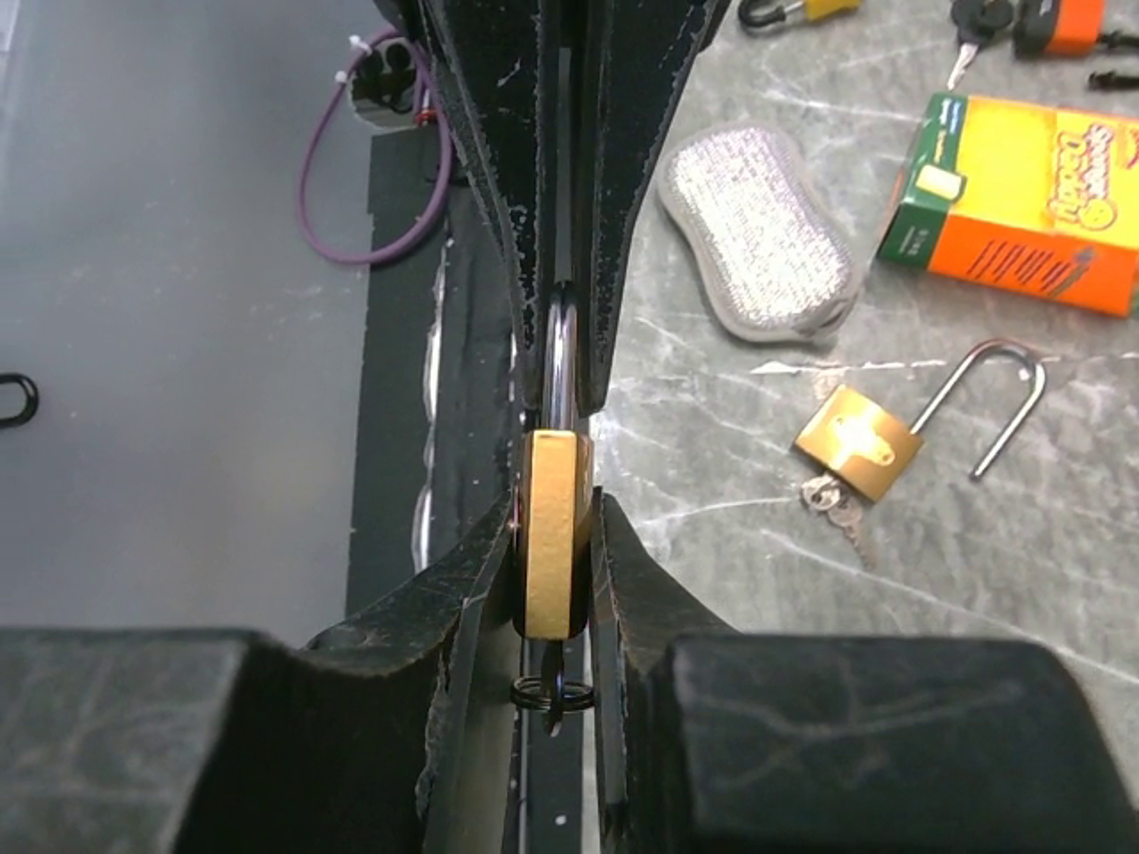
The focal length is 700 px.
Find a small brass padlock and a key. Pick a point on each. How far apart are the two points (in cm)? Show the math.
Small brass padlock: at (851, 435), depth ≈ 39.3 cm
Key: at (974, 25), depth ≈ 44.2 cm
Difference in the image plane ≈ 27.9 cm
Depth difference = 44.2 − 39.3 = 4.9 cm
Total distance = √(difference in the image plane² + depth difference²) = √(27.9² + 4.9²) = 28.3 cm
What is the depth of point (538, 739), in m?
0.408
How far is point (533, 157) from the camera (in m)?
0.108
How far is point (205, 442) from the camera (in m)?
0.493
